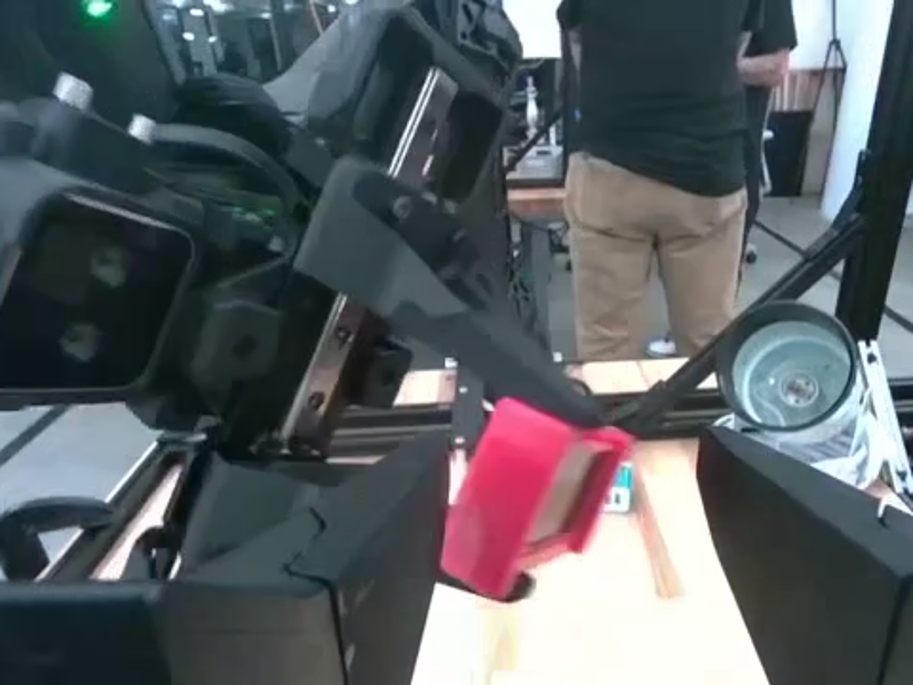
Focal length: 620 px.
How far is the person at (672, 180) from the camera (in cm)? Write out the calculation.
Real size ≈ 38.7 cm
Edge pixels: (565, 180), (744, 180)
Size in pixels = 744 − 565 = 179 px
Depth = focal length × real size ÷ size in pixels = 620 × 38.7 ÷ 179 = 134.0 cm
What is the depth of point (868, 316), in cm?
62.9
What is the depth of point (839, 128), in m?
4.708
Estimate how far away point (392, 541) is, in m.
0.073
